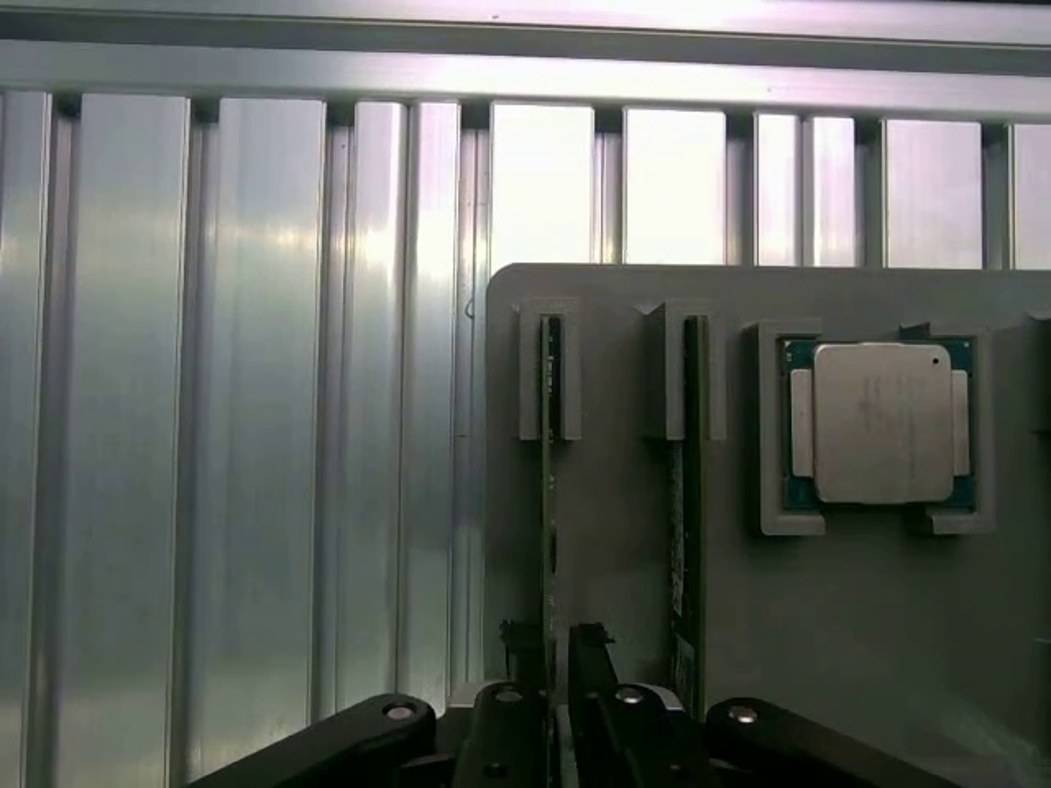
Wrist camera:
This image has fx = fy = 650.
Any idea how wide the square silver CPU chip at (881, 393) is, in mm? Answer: 38 mm
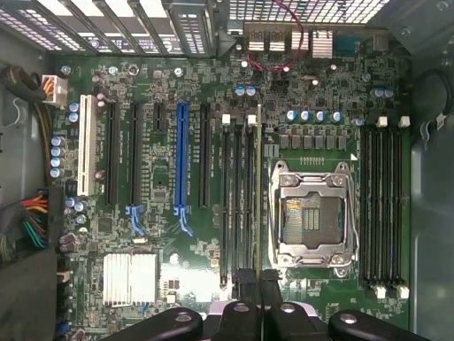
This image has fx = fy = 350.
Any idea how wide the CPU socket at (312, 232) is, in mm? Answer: 77 mm
